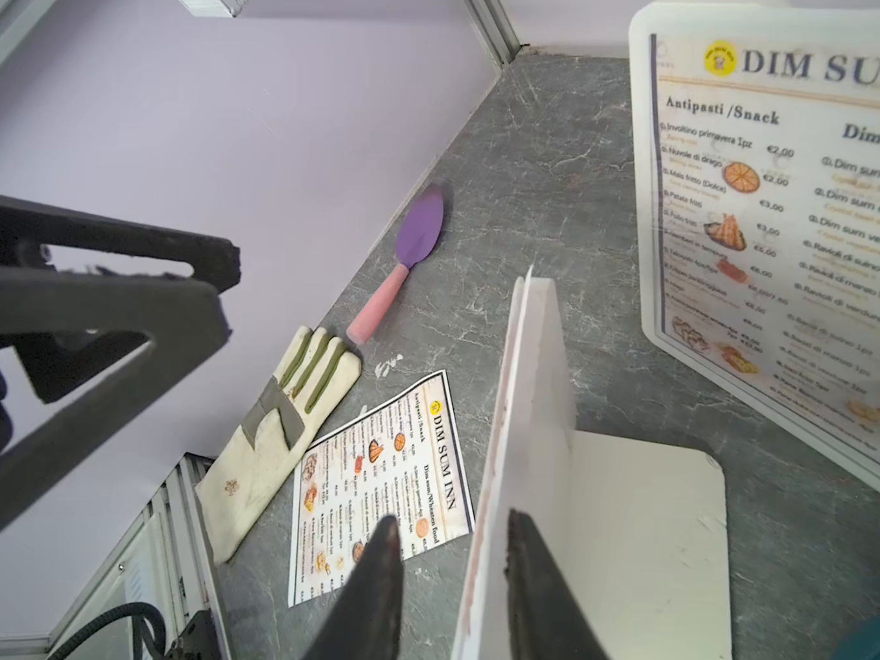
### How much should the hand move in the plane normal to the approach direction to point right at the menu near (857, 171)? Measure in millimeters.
right by 142 mm; up by 57 mm

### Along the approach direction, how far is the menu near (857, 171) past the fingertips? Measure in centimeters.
9.3 cm

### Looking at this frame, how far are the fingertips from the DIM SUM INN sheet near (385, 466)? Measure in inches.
13.3 in

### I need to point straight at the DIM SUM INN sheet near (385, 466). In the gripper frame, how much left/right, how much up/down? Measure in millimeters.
left by 65 mm; down by 231 mm

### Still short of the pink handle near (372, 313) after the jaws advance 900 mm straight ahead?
no

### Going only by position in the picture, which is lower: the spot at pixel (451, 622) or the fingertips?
the spot at pixel (451, 622)

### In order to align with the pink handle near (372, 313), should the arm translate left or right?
left

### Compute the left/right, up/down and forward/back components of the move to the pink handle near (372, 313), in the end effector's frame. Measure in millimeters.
left by 91 mm; down by 144 mm; forward by 361 mm

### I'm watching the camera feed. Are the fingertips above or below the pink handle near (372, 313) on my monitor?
below

